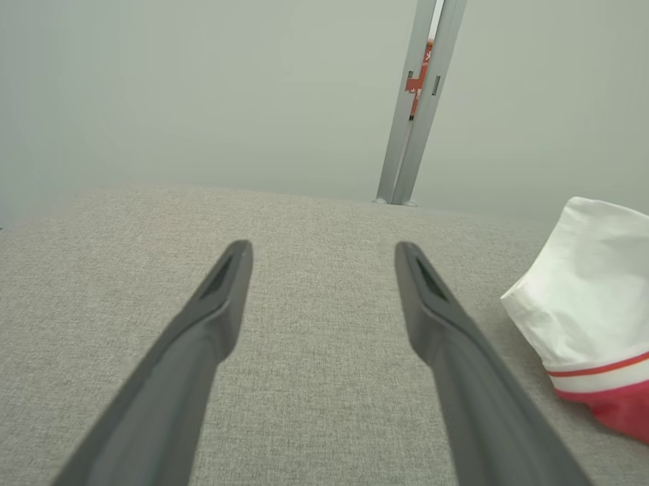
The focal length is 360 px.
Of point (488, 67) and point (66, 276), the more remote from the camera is point (488, 67).
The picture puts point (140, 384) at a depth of 6.4 cm.
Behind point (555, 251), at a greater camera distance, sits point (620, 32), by 37.6 cm.
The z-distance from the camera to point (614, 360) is 20.9 cm.
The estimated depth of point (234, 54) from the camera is 62.3 cm.
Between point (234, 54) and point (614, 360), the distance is 66.6 cm.
